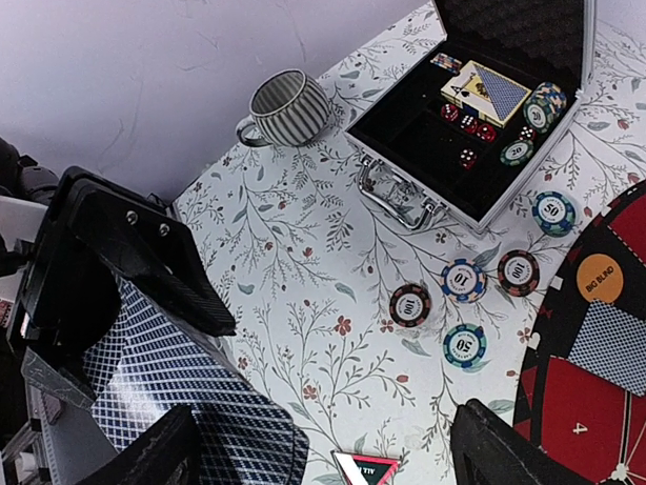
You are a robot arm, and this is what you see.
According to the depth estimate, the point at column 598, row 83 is 33cm from the camera.
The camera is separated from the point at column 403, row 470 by 27cm.
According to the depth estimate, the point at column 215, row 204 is 51cm from the camera.
